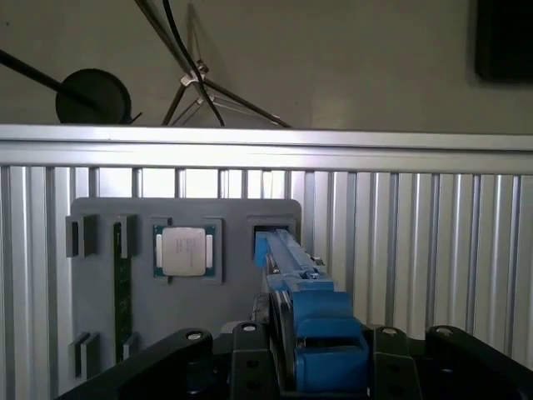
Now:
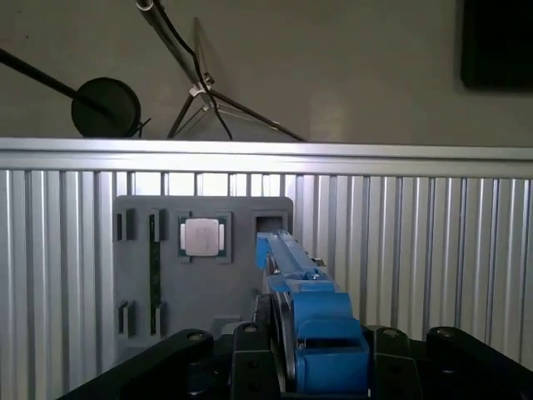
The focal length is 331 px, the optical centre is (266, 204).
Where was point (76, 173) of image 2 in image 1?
[23, 169]
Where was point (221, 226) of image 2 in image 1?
[209, 237]
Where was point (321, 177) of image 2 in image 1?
[336, 174]
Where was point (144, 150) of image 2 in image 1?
[111, 140]
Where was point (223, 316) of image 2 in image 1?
hidden
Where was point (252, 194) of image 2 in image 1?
[249, 196]
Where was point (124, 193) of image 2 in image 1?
[85, 195]
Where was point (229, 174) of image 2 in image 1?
[219, 170]
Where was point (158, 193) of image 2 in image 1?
[129, 195]
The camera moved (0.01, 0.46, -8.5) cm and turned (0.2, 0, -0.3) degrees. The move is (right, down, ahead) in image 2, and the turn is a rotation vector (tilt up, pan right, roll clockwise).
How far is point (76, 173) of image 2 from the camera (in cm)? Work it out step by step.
In image 1: (23, 169)
Lens distortion: small
Corrected for the turn = (23, 169) rotated by (-0.2, 0, 0.3) degrees = (23, 169)
Disparity in x = 23 - 76 = -53 px
Pixels from centre = 23 - 266 = -243 px
Depth = (focal length * move right - pixels from centre * move ahead) / disparity = (331 * 0.01 - (-243) * (-8.5)) / (-53) = (3.31 - 2065.5) / (-53) = -2062.19 / (-53) = 38.9 cm
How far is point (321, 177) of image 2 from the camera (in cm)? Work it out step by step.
In image 1: (336, 174)
Lens distortion: small
Corrected for the turn = (336, 174) rotated by (-0.2, 0, 0.3) degrees = (336, 176)
Disparity in x = 336 - 321 = 15 px
Pixels from centre = 336 - 266 = 70 px
Depth = (focal length * move right - pixels from centre * move ahead) / disparity = (331 * 0.01 - 70 * (-8.5)) / 15 = (3.31 - (-595)) / 15 = 598.31 / 15 = 39.9 cm
